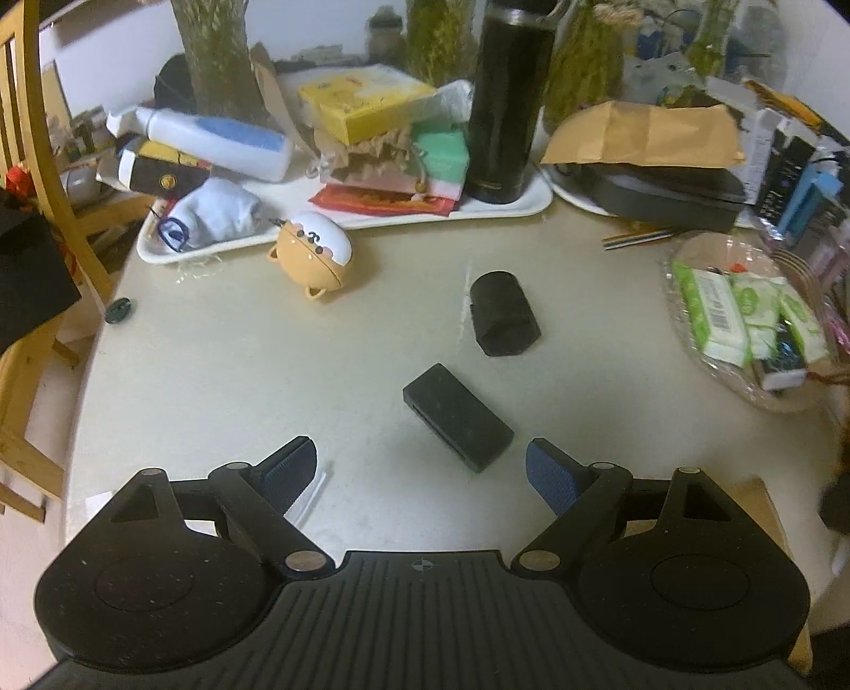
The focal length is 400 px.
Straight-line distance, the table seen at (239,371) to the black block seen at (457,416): 15 cm.
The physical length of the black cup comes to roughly 6 cm.
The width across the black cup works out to 4 cm.
